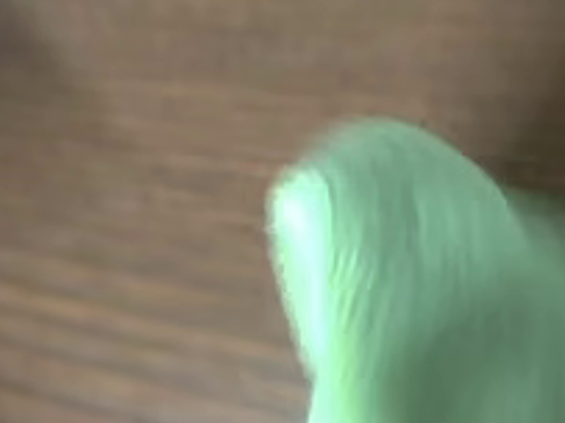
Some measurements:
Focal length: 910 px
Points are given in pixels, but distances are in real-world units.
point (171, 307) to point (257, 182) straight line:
49 millimeters
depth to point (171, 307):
306 millimeters
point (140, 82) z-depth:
322 millimeters
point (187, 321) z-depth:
304 millimeters
